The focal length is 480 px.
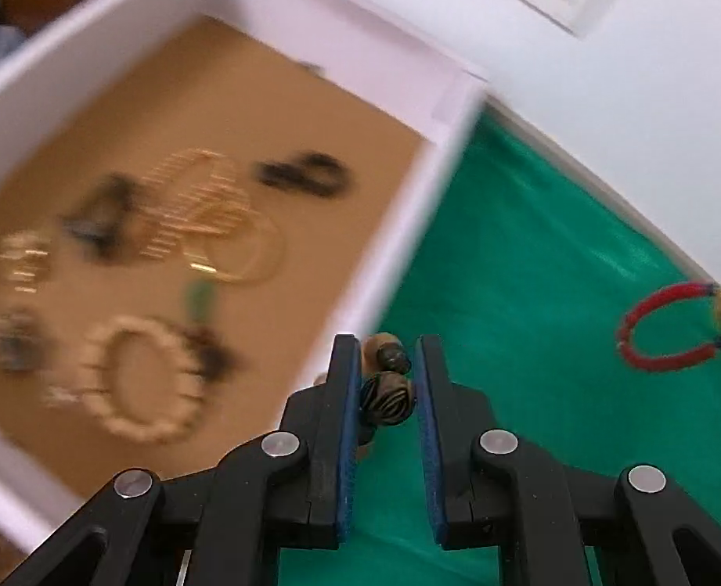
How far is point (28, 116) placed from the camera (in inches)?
11.84

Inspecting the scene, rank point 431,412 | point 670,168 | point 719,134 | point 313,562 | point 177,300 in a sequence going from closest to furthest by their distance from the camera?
1. point 431,412
2. point 313,562
3. point 177,300
4. point 719,134
5. point 670,168

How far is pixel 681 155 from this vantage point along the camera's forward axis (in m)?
0.417

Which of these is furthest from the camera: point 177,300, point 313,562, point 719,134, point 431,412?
point 719,134

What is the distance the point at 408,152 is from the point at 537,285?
187 millimetres

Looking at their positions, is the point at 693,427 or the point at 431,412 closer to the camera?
the point at 431,412

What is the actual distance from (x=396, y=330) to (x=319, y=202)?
128mm

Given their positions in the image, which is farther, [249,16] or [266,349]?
[249,16]

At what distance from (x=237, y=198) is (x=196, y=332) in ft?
0.395

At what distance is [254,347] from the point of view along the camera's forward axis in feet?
1.137

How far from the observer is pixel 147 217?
35.4 cm

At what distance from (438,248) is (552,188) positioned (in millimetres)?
168

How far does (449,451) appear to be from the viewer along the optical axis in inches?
3.29

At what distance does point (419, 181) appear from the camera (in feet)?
1.077

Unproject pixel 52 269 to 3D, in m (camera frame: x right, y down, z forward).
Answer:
(-0.233, -0.010, 0.313)

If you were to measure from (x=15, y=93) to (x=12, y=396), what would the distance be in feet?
0.715

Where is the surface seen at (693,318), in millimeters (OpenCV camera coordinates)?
(420, 47, 510)

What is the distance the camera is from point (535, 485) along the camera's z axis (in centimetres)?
7.1

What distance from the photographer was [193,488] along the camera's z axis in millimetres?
77

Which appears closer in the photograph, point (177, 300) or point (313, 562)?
point (313, 562)

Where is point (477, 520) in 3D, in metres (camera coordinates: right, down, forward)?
(0.018, 0.037, 0.070)

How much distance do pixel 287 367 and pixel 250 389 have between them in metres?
0.032

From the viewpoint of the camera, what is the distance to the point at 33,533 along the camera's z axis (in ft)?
0.568
